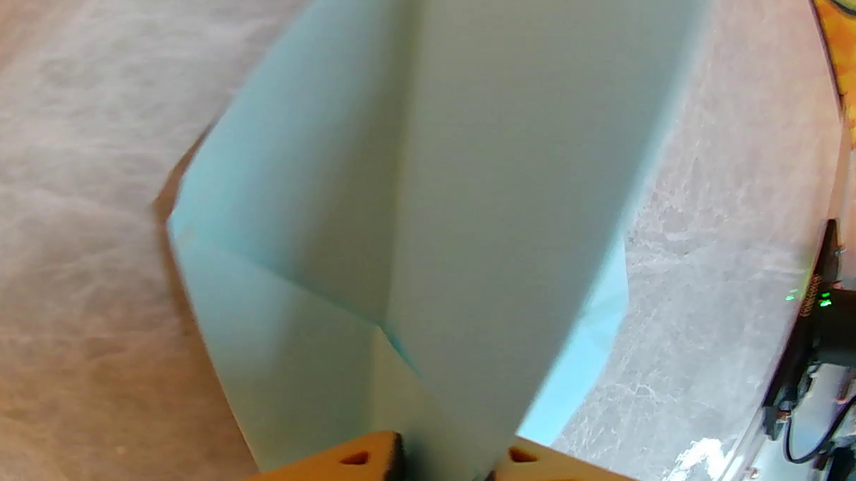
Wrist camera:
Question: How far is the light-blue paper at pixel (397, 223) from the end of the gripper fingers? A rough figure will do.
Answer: 4 centimetres

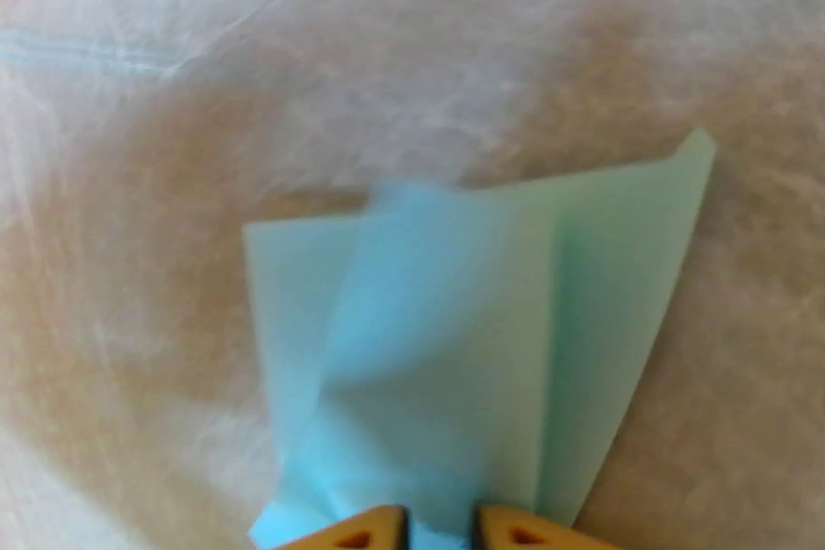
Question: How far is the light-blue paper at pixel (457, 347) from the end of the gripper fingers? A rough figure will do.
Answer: 3 centimetres

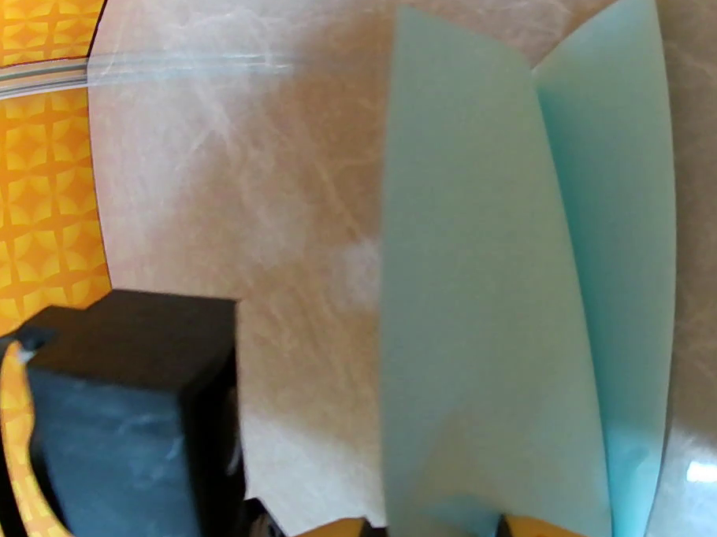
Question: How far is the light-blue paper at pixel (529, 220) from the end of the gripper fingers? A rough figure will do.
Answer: 6 centimetres

